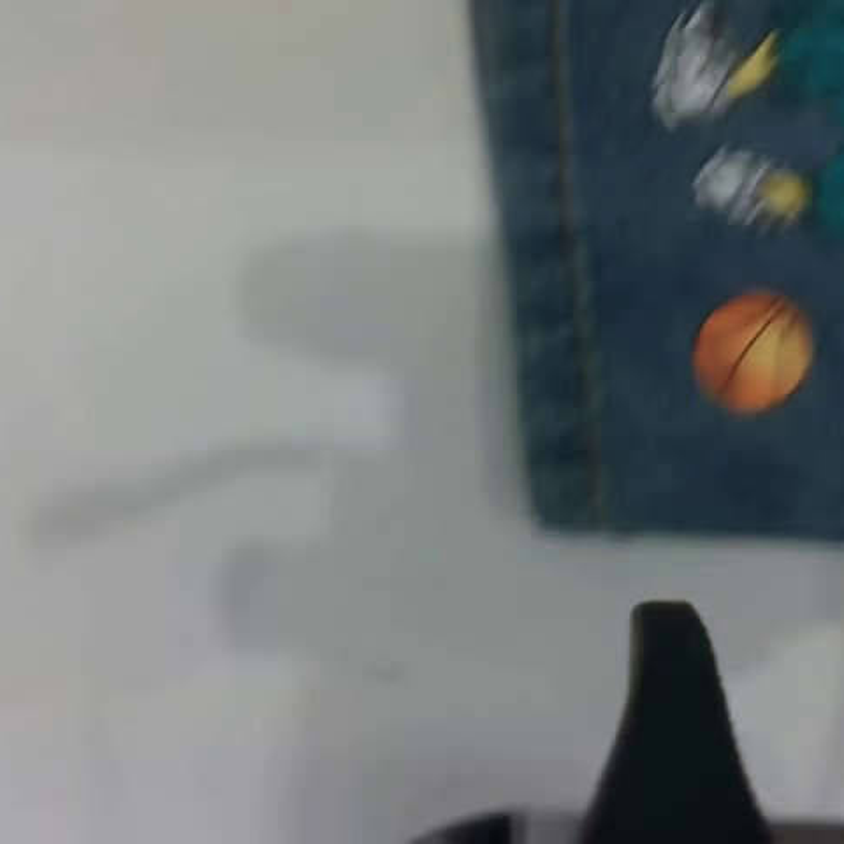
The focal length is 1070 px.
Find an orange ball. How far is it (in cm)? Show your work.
Position in the image: (755, 347)
Edges: (709, 396), (797, 308)
Size in pixels = √((797 - 709)² + (396 - 308)²) = 124 px
Real size ≈ 3.0 cm
Depth = focal length · real size / size in pixels = 1070 · 3.0 / 124 = 25.9 cm
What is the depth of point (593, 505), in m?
0.254
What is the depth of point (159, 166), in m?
0.241
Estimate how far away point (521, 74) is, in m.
0.250
